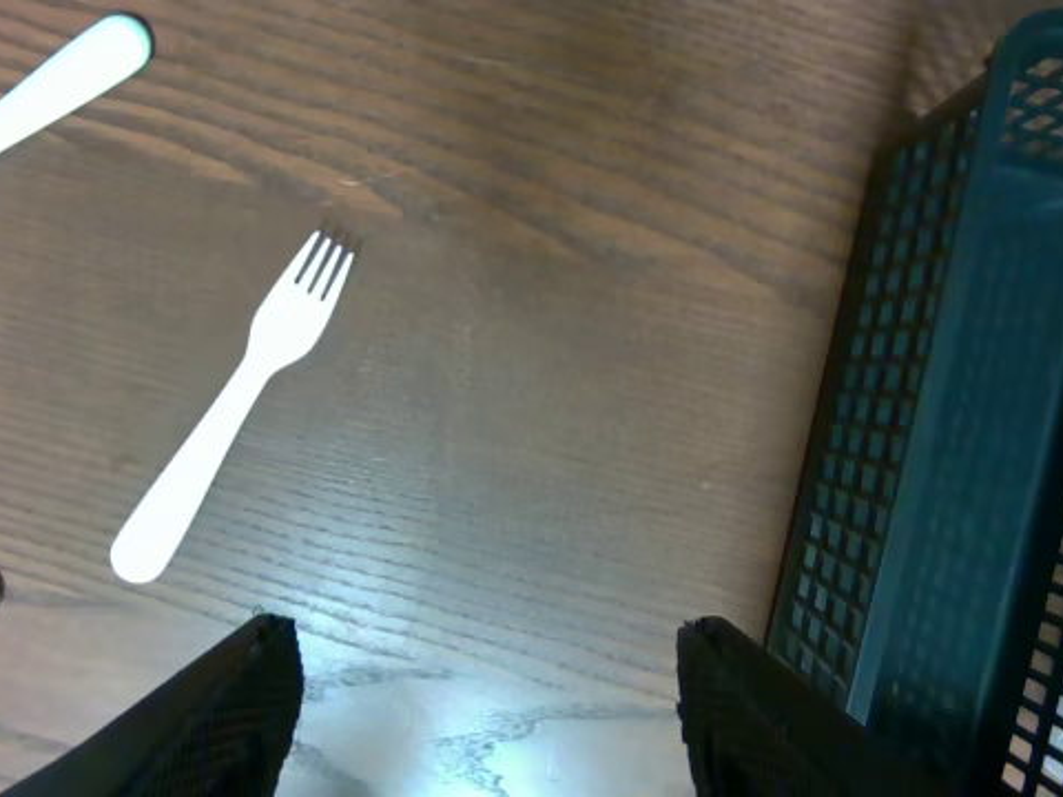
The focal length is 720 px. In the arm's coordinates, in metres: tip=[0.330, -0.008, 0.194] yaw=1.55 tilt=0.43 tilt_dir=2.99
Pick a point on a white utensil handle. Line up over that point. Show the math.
White utensil handle: at (156, 528)
Going straight down, the gripper lands at: (446, 466)
Error right in the picture ≈ -0.118 m
Error up in the picture ≈ -0.025 m
Picture right, in the arm's axes = (cos(yaw), sin(yaw)) = (cos(1.55), sin(1.55)) = (0.021, 1.000)
Picture up, in the arm's axes = (-sin(yaw), cos(yaw)) = (-1.000, 0.021)
Move = error right · picture right + error up · picture up = -0.118 · (0.021, 1.000) + (-0.025) · (-1.000, 0.021) = (0.023, -0.119) m
Target = tip + move = (0.330, -0.008) + (0.023, -0.119) = (0.353, -0.127) m
Distance to move = √(0.023² + (-0.119)²) = 0.121 m
Lined up before the move (within 0.02 m)? 0.121 ≥ 0.02, so no
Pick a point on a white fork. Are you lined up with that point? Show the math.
White fork: at (293, 313)
Going straight down, the gripper lands at: (446, 466)
Error right in the picture ≈ -0.062 m
Error up in the picture ≈ 0.063 m
Picture right, in the arm's axes = (cos(yaw), sin(yaw)) = (cos(1.55), sin(1.55)) = (0.021, 1.000)
Picture up, in the arm's axes = (-sin(yaw), cos(yaw)) = (-1.000, 0.021)
Move = error right · picture right + error up · picture up = -0.062 · (0.021, 1.000) + 0.063 · (-1.000, 0.021) = (-0.064, -0.061) m
Target = tip + move = (0.330, -0.008) + (-0.064, -0.061) = (0.266, -0.069) m
Distance to move = √((-0.064)² + (-0.061)²) = 0.088 m
Lined up (within 0.02 m)? 0.088 ≥ 0.02, so no
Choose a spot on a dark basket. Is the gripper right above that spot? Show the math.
Dark basket: at (977, 618)
Going straight down, the gripper lands at: (446, 466)
Error right in the picture ≈ 0.230 m
Error up in the picture ≈ -0.065 m
Picture right, in the arm's axes = (cos(yaw), sin(yaw)) = (cos(1.55), sin(1.55)) = (0.021, 1.000)
Picture up, in the arm's axes = (-sin(yaw), cos(yaw)) = (-1.000, 0.021)
Move = error right · picture right + error up · picture up = 0.230 · (0.021, 1.000) + (-0.065) · (-1.000, 0.021) = (0.070, 0.229) m
Target = tip + move = (0.330, -0.008) + (0.070, 0.229) = (0.400, 0.221) m
Distance to move = √(0.070² + 0.229²) = 0.239 m
Lined up (within 0.02 m)? 0.239 ≥ 0.02, so no
